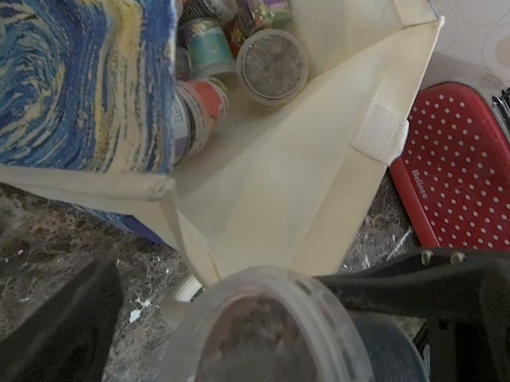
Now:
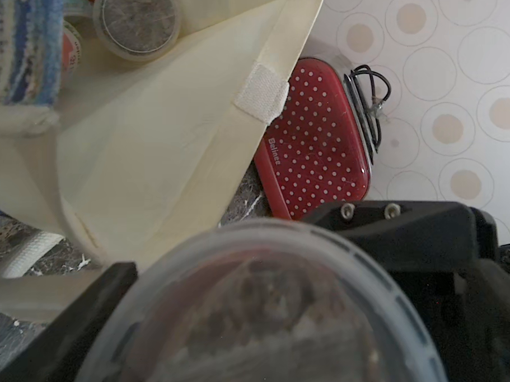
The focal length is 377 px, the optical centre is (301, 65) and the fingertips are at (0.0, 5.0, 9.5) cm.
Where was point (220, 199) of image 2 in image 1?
[343, 238]
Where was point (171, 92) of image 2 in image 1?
[297, 136]
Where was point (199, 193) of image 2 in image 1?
[322, 232]
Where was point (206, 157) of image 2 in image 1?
[328, 198]
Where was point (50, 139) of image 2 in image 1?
[168, 201]
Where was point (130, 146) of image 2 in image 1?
[260, 190]
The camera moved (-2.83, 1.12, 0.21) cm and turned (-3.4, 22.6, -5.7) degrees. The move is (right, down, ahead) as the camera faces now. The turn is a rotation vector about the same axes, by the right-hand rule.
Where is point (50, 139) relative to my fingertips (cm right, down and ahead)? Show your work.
Same point in image 1: (168, 201)
Lens distortion: small
With the camera's turn undone = (168, 201) rotated by (3.4, -22.6, 5.7) degrees = (-50, 184)
Disparity in x = -50 - 50 = -100 px
Pixels from centre = -50 - 301 = -351 px
Depth = (focal length * move right - pixels from centre * move ahead) / disparity = (377 * (-2.83) - (-351) * 0.21) / (-100) = (-1066.91 - (-73.71)) / (-100) = -993.2 / (-100) = 9.9 cm
Right of the camera ~ -6.6 cm
Down from the camera ~ 1.8 cm
From the fingertips = (right, down, depth) - fingertips = (-6.6, 1.8, 9.9) - (0.0, 5.0, 9.5) = (-6.6, -3.2, 0.4) cm
Would the fingertips close on that exact spot? no
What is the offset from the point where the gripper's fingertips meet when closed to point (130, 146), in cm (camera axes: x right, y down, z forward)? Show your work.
Same point in image 1: (260, 190)
Lens distortion: small
With the camera's turn undone = (260, 190) rotated by (3.4, -22.6, 5.7) degrees = (83, 168)
Disparity in x = 83 - 130 = -47 px
Pixels from centre = 83 - 301 = -218 px
Depth = (focal length * move right - pixels from centre * move ahead) / disparity = (377 * (-2.83) - (-218) * 0.21) / (-47) = (-1066.91 - (-45.78)) / (-47) = -1021.13 / (-47) = 21.7 cm
Right of the camera ~ -9.8 cm
Down from the camera ~ 4.4 cm
From the fingertips = (right, down, depth) - fingertips = (-9.8, 4.4, 21.7) - (0.0, 5.0, 9.5) = (-9.8, -0.6, 12.2) cm
Would the fingertips close on that exact spot? no
